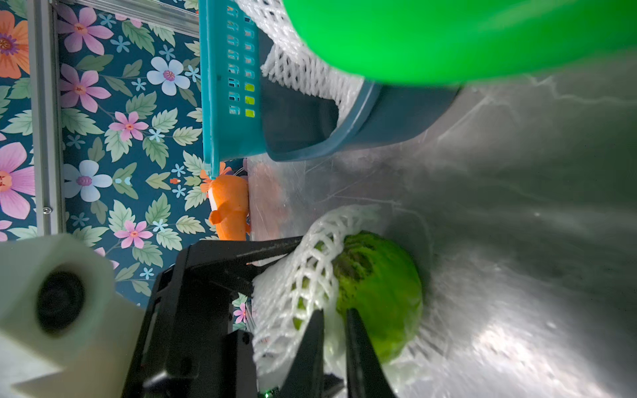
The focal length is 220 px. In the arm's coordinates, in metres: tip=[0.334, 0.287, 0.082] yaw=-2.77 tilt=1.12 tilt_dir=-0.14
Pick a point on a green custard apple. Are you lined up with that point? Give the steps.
Green custard apple: at (382, 292)
Spot straight below the gripper: (335, 319)
Gap right in the image: about 0.003 m
Gap up in the image: about 0.007 m
Image right, in the arm's axes = (cos(yaw), sin(yaw)) = (cos(-2.77), sin(-2.77)) = (-0.932, -0.363)
Image up, in the arm's axes = (-sin(yaw), cos(yaw)) = (0.363, -0.932)
Move = gap right * image right + gap up * image up = 0.003 * (-0.932, -0.363) + 0.007 * (0.363, -0.932) = (0.000, -0.008) m
New position = tip + move = (0.334, 0.287) + (0.000, -0.008) = (0.334, 0.279) m
Distance to move = sqrt(0.000^2 + (-0.008)^2) = 0.008 m
Lined up (within 0.02 m)? 0.008 < 0.02, so yes
